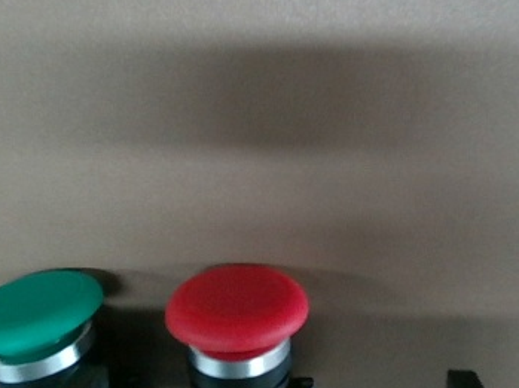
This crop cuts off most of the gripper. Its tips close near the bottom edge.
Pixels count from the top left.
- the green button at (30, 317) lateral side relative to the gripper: left
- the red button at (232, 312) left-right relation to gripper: left
